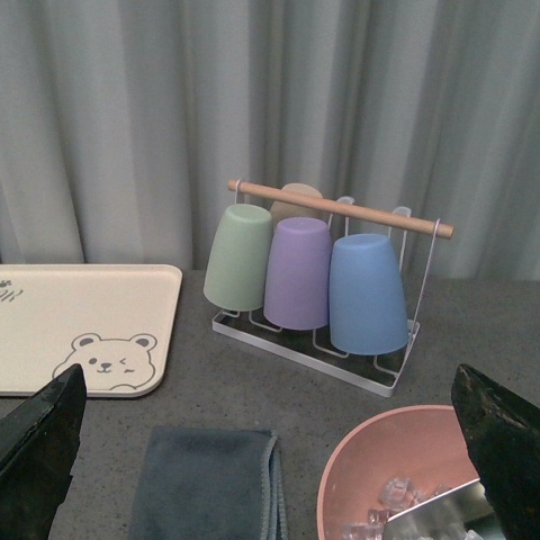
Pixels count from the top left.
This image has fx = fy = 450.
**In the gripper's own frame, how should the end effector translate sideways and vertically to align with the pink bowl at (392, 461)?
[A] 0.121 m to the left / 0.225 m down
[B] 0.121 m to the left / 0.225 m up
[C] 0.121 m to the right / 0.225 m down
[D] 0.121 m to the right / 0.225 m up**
[C] 0.121 m to the right / 0.225 m down

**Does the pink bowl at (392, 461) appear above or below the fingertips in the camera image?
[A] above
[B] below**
[B] below

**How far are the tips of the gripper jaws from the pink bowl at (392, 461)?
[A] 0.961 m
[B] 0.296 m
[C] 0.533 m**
[B] 0.296 m

